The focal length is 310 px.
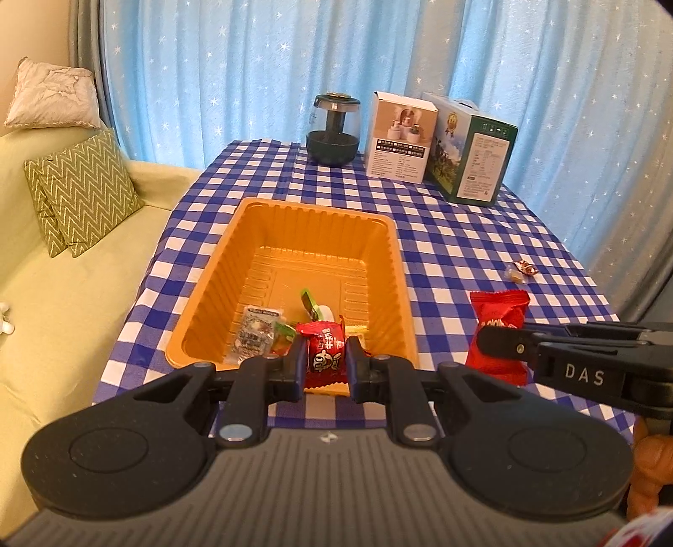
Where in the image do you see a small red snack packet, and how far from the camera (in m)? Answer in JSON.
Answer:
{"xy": [326, 356], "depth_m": 0.142}

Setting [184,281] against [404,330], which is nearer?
[404,330]

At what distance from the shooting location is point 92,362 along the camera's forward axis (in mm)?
619

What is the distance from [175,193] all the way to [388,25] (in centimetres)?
95.9

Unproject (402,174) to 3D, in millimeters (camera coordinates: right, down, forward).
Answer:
(171, -210, 689)

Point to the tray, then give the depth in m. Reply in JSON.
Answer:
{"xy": [396, 269], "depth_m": 0.352}

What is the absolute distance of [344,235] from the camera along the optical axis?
0.442 metres

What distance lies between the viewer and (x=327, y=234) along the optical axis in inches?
17.37

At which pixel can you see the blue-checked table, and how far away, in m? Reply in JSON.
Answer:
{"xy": [463, 236], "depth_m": 0.544}

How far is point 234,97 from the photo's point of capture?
0.953m

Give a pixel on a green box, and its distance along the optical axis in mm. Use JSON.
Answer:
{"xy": [471, 150], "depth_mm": 564}

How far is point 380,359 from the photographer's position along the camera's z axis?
0.101 meters

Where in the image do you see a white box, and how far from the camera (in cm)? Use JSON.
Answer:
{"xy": [400, 137], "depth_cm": 63.5}

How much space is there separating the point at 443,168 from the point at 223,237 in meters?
0.522

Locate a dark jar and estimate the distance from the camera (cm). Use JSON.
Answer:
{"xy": [333, 128], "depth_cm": 67.6}

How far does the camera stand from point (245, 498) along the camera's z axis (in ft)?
0.135

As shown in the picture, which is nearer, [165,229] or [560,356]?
[560,356]

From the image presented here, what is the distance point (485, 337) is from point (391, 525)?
0.173 metres

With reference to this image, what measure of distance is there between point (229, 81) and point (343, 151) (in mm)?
564

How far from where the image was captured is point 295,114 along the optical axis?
93.9 centimetres

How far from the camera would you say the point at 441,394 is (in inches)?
3.40

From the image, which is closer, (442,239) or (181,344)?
(181,344)

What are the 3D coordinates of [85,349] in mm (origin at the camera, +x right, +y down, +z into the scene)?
(-636, 217, 619)
